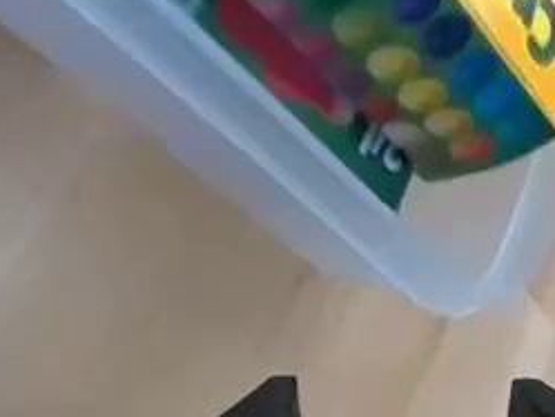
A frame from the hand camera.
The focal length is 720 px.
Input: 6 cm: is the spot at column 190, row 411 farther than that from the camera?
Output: Yep
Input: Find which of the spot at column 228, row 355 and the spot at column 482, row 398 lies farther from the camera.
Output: The spot at column 482, row 398
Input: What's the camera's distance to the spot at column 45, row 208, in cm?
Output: 11.7 cm
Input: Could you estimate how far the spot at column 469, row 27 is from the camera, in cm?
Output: 8.8 cm
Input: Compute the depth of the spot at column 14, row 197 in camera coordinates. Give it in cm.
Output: 11.4 cm
